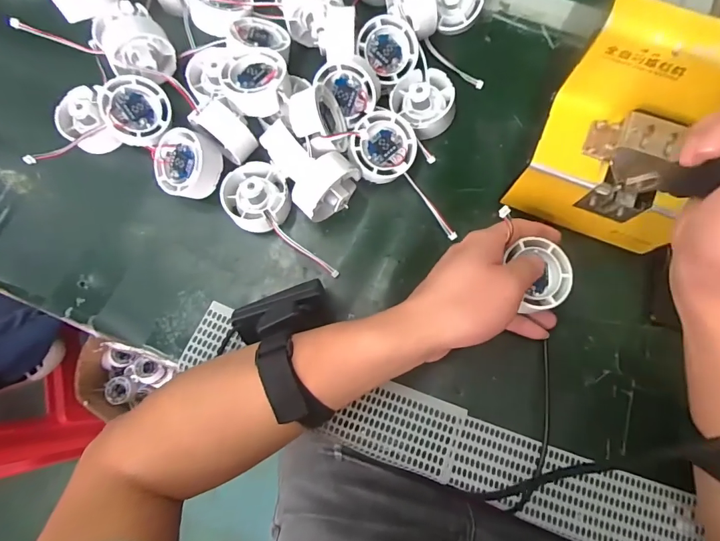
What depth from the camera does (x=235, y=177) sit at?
1.158ft

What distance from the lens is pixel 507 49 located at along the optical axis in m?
0.386

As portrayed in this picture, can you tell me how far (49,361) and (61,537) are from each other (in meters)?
0.861

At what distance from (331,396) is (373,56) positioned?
0.938 feet

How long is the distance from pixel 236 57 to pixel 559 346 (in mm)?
355

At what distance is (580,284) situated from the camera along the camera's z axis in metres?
0.338

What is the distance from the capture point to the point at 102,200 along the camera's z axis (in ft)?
1.521

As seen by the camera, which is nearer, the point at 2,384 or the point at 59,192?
the point at 59,192

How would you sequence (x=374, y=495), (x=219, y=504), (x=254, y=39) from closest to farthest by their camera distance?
(x=254, y=39) → (x=374, y=495) → (x=219, y=504)

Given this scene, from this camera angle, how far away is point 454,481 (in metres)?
0.308

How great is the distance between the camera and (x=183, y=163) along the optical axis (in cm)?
34.3

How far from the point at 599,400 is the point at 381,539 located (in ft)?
0.968

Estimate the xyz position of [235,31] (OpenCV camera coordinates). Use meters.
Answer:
(-0.108, -0.207, 0.360)

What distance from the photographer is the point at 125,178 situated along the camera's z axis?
496mm

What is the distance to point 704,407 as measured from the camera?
0.788ft

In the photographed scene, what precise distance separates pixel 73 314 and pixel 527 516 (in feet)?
1.303

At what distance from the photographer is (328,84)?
346mm

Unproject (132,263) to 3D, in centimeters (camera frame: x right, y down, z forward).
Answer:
(-22.3, -0.7, 40.5)

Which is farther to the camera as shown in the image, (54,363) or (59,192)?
(54,363)

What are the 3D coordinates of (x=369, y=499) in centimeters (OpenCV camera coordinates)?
(1.0, 26.2, 47.4)

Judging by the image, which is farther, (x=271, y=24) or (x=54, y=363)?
(x=54, y=363)

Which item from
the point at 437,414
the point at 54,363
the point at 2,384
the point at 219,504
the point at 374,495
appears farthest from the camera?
the point at 219,504

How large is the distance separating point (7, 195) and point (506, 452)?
1.606ft
